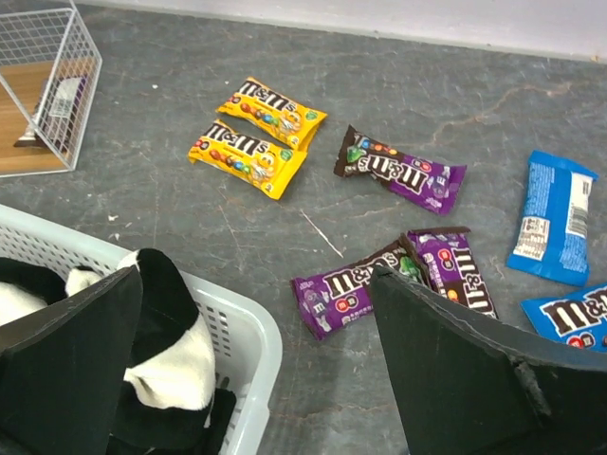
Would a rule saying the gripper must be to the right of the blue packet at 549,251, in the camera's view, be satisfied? no
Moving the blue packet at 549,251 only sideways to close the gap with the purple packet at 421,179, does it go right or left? left
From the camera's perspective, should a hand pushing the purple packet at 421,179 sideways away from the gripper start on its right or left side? left
